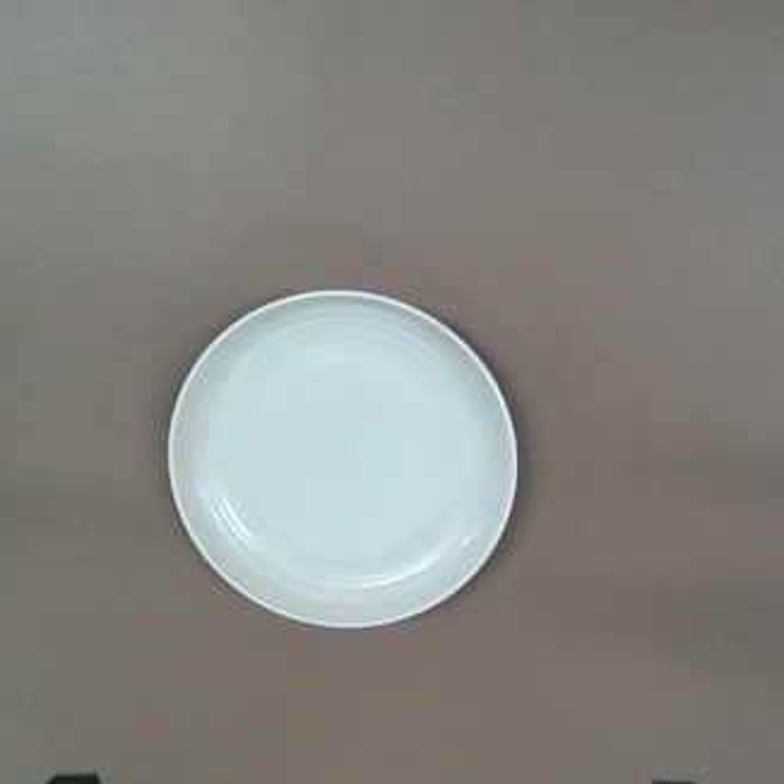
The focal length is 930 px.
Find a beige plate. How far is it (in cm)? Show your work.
Location: (342, 460)
Endpoints: (169, 459), (518, 459)
Size in pixels = 518 - 169 = 349 px
True size ≈ 20.1 cm
Distance from the camera = focal length · true size / size in pixels = 930 · 20.1 / 349 = 53.6 cm
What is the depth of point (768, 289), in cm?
51.8
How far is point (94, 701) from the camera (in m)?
0.603
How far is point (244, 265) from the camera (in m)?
0.526
